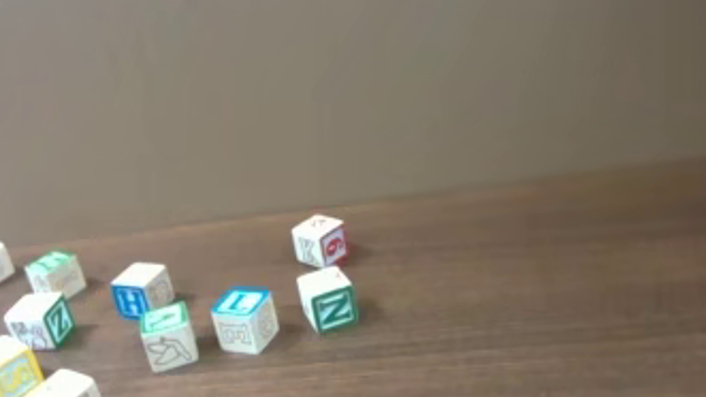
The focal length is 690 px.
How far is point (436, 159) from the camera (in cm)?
62.7
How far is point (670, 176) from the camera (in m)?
0.598
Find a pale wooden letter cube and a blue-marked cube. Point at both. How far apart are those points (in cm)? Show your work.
Pale wooden letter cube: pixel (165, 327), depth ≈ 43.9 cm
Blue-marked cube: pixel (246, 308), depth ≈ 44.0 cm
Gap in the image plane ≈ 5.3 cm
Depth gap = 44.0 - 43.9 = 0.1 cm
Total distance = sqrt(gap in the image plane^2 + depth gap^2) = sqrt(5.3^2 + 0.1^2) = 5.3 cm
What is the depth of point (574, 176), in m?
0.626
